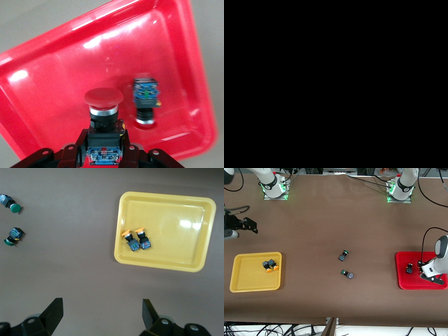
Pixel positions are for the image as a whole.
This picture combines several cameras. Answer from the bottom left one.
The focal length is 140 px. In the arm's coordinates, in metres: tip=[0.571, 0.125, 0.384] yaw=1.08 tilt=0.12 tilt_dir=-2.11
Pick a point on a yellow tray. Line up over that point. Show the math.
Yellow tray: at (175, 238)
Going straight down, the gripper lands at: (120, 257)
Gap right in the picture ≈ 0.209 m
Gap up in the picture ≈ 0.072 m
Picture right, in the arm's axes = (cos(yaw), sin(yaw)) = (cos(1.08), sin(1.08)) = (0.471, 0.882)
Picture up, in the arm's axes = (-sin(yaw), cos(yaw)) = (-0.882, 0.471)
Move = gap right * picture right + gap up * picture up = 0.209 * (0.471, 0.882) + 0.072 * (-0.882, 0.471) = (0.035, 0.218) m
Target = tip + move = (0.571, 0.125) + (0.035, 0.218) = (0.606, 0.343) m
Length of the move = sqrt(0.035^2 + 0.218^2) = 0.221 m
Lined up before moving (within 0.02 m)? 0.221 >= 0.02, so no
